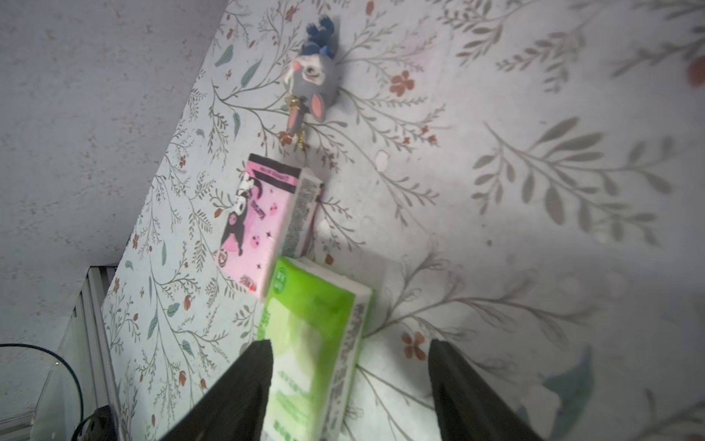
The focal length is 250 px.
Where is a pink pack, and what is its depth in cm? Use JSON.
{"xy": [259, 225], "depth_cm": 14.3}
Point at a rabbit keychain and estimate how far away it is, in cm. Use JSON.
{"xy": [313, 76], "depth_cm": 14.4}
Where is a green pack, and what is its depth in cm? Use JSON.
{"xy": [313, 343], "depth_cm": 10.8}
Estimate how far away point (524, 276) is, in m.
0.10
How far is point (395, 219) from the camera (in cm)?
12.9
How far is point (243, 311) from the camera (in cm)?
18.1
